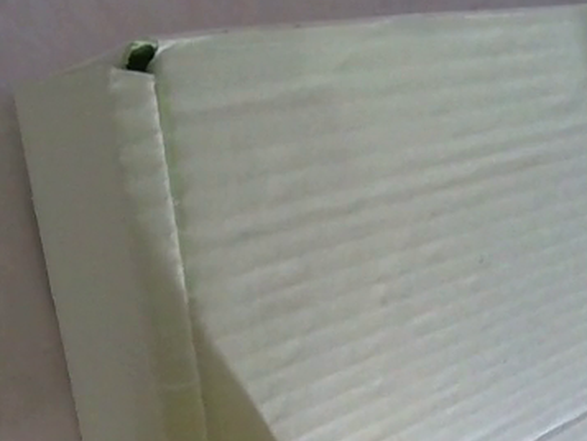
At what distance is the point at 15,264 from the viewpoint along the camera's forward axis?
99 millimetres

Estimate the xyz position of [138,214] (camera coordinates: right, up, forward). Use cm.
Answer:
(-1.8, 0.1, 7.5)

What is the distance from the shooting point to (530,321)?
122mm

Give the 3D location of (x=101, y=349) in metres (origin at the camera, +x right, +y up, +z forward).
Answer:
(-0.028, -0.019, 0.089)

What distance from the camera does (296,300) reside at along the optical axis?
0.294ft

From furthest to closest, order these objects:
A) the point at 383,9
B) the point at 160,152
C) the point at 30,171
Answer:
1. the point at 383,9
2. the point at 30,171
3. the point at 160,152

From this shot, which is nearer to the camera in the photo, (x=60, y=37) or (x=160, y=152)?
(x=160, y=152)

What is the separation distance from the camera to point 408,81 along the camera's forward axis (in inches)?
3.84

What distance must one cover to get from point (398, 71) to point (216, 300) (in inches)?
1.67

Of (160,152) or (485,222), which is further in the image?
(485,222)

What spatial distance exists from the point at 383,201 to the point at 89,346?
0.05 meters

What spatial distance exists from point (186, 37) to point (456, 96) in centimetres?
4.6

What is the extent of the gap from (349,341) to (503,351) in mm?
37

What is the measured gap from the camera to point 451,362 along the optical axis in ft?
0.36

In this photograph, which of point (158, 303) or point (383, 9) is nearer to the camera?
point (158, 303)

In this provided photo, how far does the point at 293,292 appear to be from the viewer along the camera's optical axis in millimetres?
89

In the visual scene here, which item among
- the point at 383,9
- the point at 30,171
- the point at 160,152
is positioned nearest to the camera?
the point at 160,152

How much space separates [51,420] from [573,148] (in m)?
0.10

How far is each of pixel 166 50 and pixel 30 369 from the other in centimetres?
5.9

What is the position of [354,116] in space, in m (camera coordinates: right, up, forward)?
(0.008, 0.014, 0.093)

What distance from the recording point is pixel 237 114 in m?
0.08

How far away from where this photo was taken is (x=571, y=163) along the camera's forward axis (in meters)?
0.12

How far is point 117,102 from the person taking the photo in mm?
72
